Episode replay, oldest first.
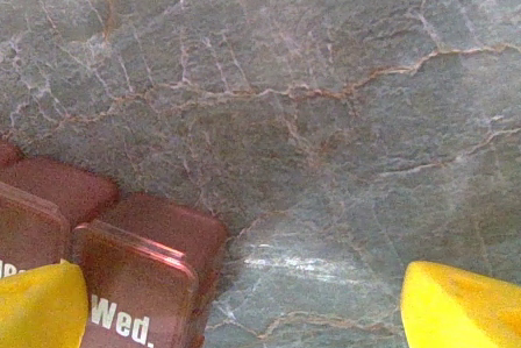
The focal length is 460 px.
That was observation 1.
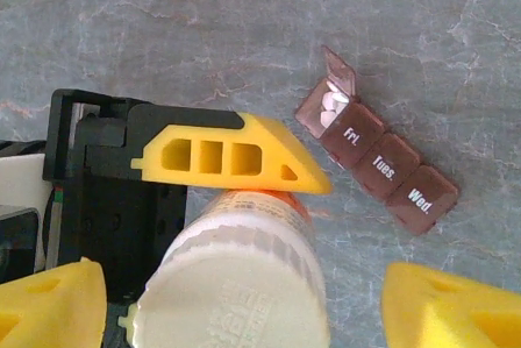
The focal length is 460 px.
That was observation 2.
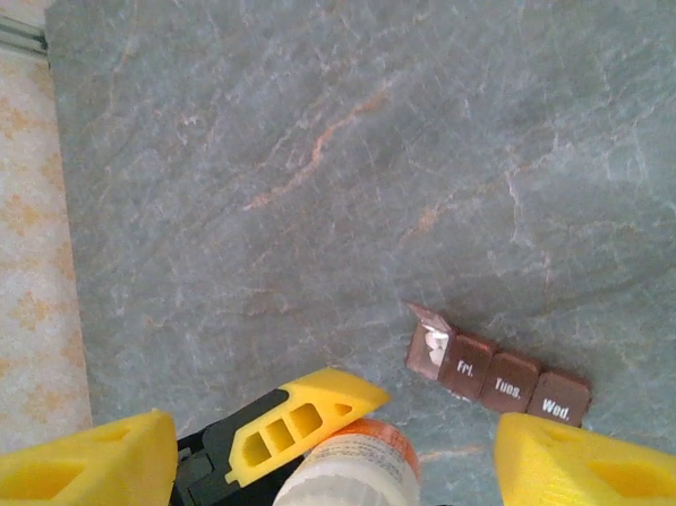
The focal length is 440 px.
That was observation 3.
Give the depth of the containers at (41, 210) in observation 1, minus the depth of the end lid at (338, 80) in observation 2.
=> -0.203 m
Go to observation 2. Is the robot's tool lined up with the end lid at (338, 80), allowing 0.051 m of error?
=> no
